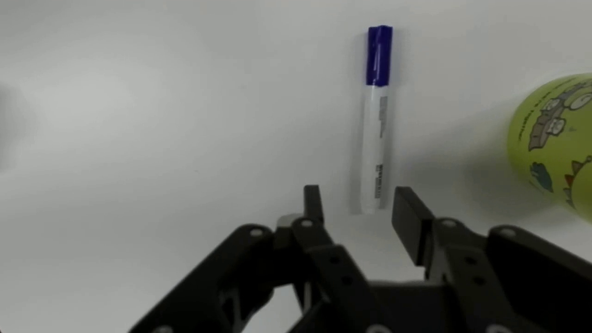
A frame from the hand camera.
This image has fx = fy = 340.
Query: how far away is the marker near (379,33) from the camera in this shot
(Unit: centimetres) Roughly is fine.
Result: I'd say 22 centimetres.
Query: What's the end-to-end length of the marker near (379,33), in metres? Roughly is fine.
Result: I'd put the marker near (379,33) at 0.14 metres.
